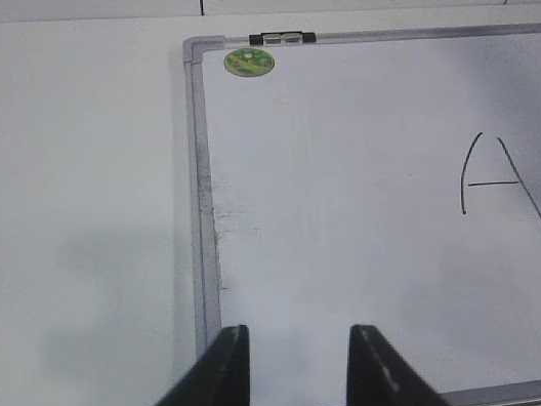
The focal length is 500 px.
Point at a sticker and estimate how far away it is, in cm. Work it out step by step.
Position in the image: (246, 62)
Edges: (224, 62), (274, 62)
Size in pixels = 274 - 224 = 50 px
True size ≈ 5.0 cm
Distance from the camera = focal length · true size / size in pixels = 500 · 5.0 / 50 = 50.0 cm
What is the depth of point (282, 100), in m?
0.477
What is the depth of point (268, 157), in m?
0.430
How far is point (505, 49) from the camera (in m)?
0.539
